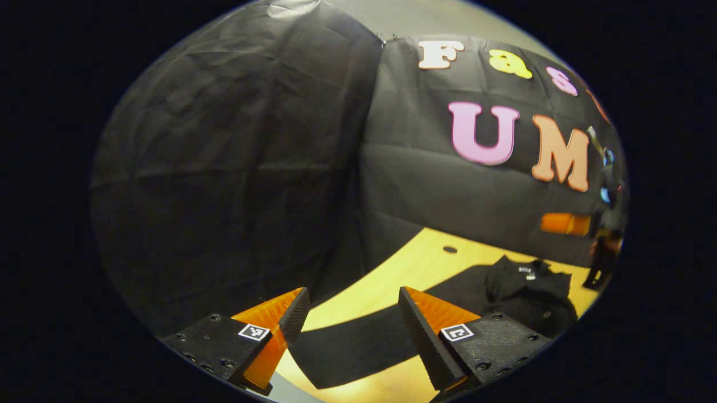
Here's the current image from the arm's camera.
**Question:** For this image, is the camera closer to the surface at <352, 262> or not, when compared with the yellow wooden table at <413, 264>? Yes or no?
**Answer:** No.

**Question:** How far are the yellow wooden table at <413, 264> and the surface at <232, 135> from each other? Give it in centimeters. Just the number.
**Answer:** 55.5

**Question:** Determine the distance from the surface at <227, 279> to the surface at <203, 225>. Give it in centimeters. Just the number.
**Answer:** 19.0

**Question:** Tell me how far into the scene the surface at <227, 279> sits, measured from the camera. Give it in centimeters. Just the number.
**Answer:** 34.9

**Question:** Can you tell how far the surface at <232, 135> is from the camera? Give it in centimeters. Just the number.
**Answer:** 31.6

**Question:** Need to know if the surface at <203, 225> is further from the camera than the surface at <269, 229>. Yes or no?
**Answer:** No.

